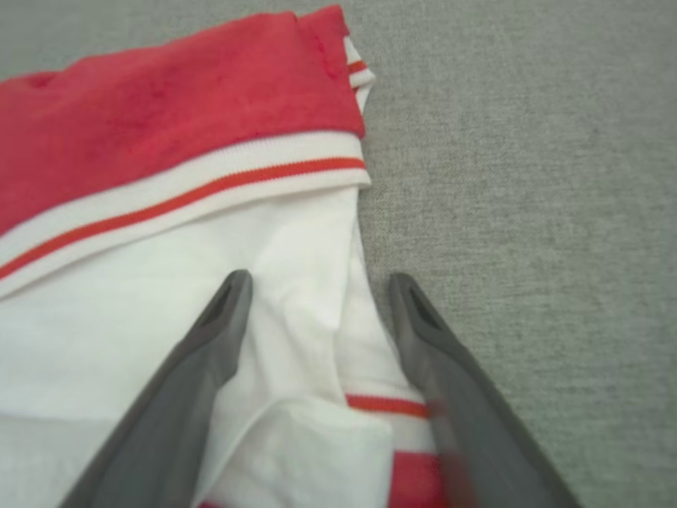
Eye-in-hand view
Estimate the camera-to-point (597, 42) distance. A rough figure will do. 15 cm
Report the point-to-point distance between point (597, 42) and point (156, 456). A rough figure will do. 20 cm
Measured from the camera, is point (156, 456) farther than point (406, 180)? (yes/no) no
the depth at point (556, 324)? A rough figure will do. 10 cm
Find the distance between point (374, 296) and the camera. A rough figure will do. 10 cm
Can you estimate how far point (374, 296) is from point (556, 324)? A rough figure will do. 5 cm
